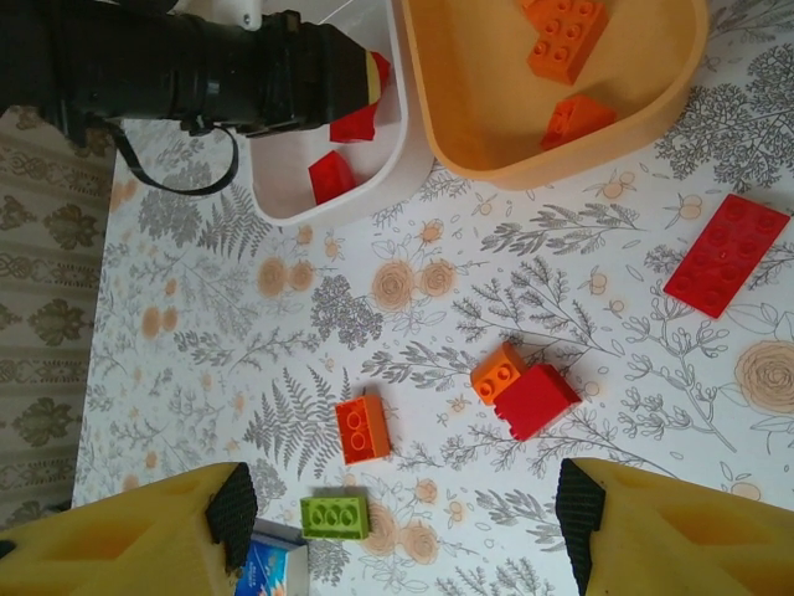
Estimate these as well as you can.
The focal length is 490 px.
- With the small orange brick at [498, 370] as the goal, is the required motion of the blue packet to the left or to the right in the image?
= right
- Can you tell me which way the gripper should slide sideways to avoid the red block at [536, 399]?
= left
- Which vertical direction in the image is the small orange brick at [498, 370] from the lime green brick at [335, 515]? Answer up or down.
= up
